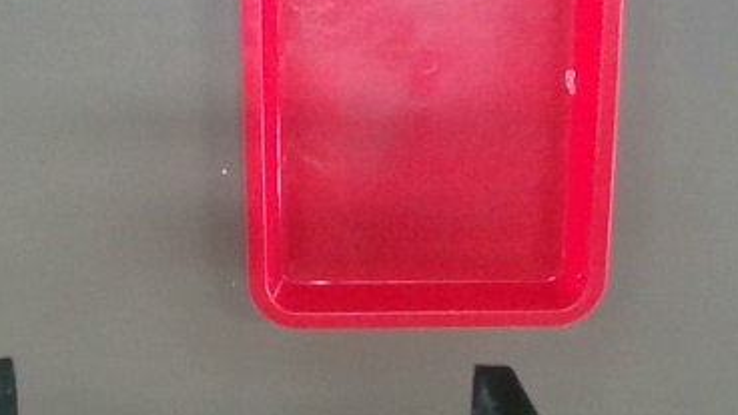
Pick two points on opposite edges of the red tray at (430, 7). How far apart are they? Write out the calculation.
Real size ≈ 26.3 cm
Edges: (245, 96), (616, 96)
Apparent size = 616 - 245 = 371 px
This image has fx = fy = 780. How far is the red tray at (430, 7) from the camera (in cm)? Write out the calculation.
Distance = focal length × real size / apparent size = 780 × 26.3 / 371 = 55.3 cm
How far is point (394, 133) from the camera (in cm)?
58.0
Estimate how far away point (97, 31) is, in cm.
57.2
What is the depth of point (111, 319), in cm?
60.9
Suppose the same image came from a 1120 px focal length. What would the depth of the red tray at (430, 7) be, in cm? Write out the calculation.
Distance = focal length × real size / apparent size = 1120 × 26.3 / 371 = 79.4 cm
